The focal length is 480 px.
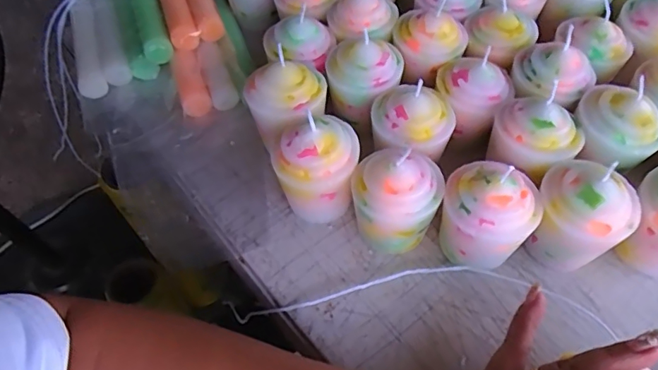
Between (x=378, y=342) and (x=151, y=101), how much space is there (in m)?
0.27

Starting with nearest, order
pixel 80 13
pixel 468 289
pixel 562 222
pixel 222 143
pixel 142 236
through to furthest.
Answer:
pixel 562 222
pixel 468 289
pixel 222 143
pixel 80 13
pixel 142 236

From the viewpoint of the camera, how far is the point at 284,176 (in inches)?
12.24

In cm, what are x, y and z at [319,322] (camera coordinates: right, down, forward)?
(-0.6, 8.8, 31.3)

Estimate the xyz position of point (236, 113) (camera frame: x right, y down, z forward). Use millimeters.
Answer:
(-76, -59, 401)

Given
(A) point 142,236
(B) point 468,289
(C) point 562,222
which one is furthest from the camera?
(A) point 142,236

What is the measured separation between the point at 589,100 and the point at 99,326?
13.52 inches

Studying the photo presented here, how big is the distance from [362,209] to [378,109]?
0.264 feet

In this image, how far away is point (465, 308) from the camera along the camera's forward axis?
0.31 meters

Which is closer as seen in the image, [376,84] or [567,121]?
[567,121]

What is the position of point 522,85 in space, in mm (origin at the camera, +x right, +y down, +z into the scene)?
(142, -73, 349)

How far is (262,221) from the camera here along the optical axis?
0.35 meters

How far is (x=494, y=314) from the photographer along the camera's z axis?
0.31m

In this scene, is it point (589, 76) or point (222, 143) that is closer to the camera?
point (589, 76)

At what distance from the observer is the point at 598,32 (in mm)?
366

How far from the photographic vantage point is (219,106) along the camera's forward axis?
407 millimetres

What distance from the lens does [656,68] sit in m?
0.34

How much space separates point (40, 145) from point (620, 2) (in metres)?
1.47

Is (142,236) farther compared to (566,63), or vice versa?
(142,236)

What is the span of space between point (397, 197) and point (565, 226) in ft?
0.34

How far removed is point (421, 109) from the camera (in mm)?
320

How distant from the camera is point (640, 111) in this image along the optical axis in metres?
0.31

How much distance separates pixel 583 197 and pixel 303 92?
188 mm
